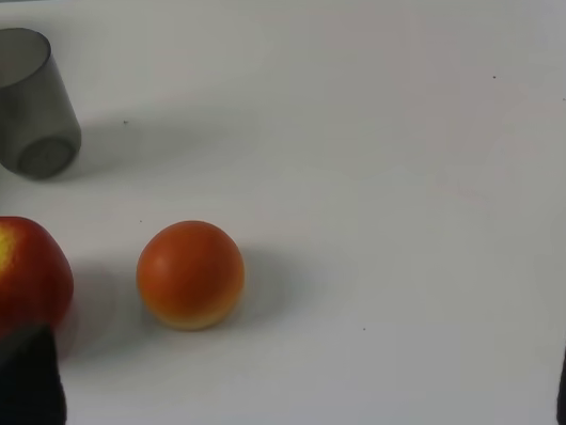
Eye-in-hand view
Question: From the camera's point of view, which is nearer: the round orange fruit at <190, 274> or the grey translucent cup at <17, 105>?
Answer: the round orange fruit

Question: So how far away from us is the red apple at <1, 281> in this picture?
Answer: About 36 cm.

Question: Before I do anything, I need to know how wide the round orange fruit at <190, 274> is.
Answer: Best guess: 7 cm.

